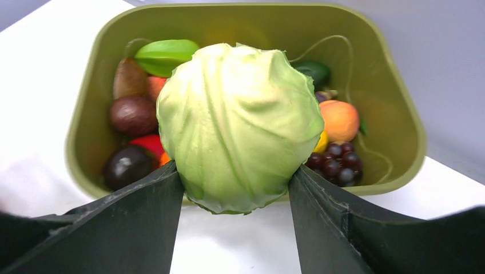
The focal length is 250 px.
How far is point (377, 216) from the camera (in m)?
0.067
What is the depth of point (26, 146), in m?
0.418
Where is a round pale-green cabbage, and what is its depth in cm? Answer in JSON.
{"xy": [237, 125], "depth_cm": 10.7}
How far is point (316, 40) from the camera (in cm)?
40.2
